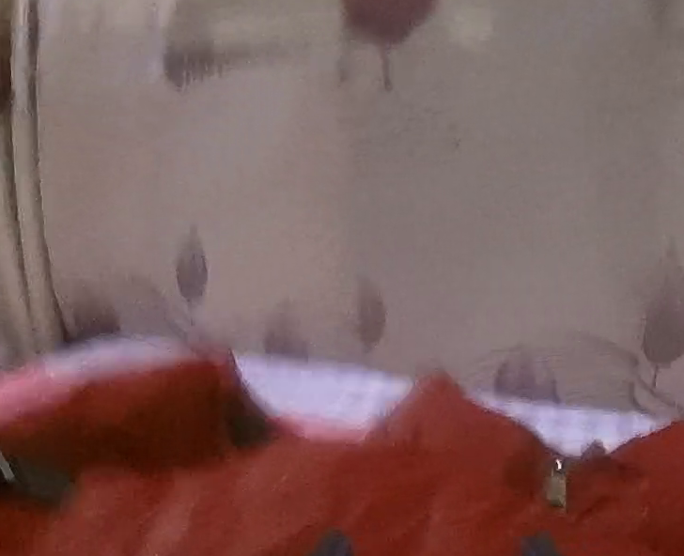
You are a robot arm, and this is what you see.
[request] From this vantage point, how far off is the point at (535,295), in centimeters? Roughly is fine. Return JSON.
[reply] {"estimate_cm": 53}
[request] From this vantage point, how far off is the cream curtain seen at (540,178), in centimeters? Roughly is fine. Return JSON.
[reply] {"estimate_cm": 50}
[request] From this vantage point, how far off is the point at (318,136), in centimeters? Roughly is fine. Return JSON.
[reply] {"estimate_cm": 63}
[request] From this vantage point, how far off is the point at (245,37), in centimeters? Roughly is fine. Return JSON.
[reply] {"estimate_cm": 65}
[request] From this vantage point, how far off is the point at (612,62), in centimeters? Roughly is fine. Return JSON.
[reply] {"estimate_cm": 45}
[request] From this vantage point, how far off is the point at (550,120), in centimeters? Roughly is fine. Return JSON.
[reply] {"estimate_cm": 48}
